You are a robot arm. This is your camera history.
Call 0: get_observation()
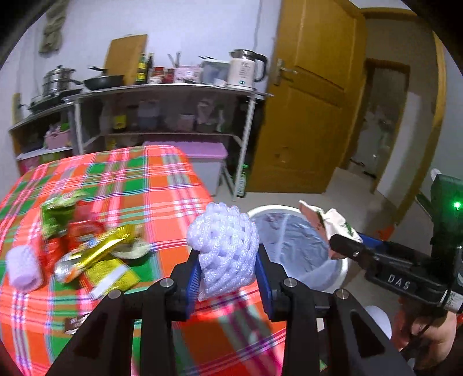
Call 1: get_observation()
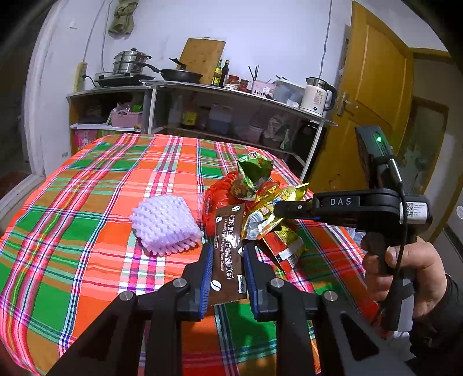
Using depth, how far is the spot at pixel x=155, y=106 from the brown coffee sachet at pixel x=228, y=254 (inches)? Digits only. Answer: 43.1
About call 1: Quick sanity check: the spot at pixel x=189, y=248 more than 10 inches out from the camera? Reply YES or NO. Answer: NO
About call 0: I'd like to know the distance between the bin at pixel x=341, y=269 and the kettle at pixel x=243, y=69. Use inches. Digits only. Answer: 36.6
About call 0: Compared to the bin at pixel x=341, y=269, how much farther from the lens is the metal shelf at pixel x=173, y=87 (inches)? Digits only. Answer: 17.9
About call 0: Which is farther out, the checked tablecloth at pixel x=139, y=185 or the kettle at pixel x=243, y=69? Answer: kettle
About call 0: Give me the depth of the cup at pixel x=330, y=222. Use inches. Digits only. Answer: 6.9
